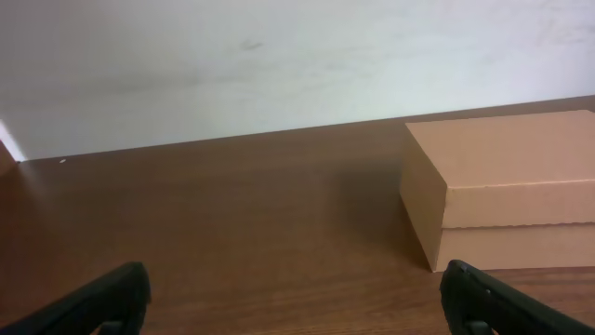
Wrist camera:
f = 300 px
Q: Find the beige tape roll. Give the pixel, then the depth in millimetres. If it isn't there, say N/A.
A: N/A
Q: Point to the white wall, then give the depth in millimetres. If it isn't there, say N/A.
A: 278,64, 565 millimetres
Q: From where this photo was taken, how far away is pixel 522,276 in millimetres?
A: Approximately 277 millimetres
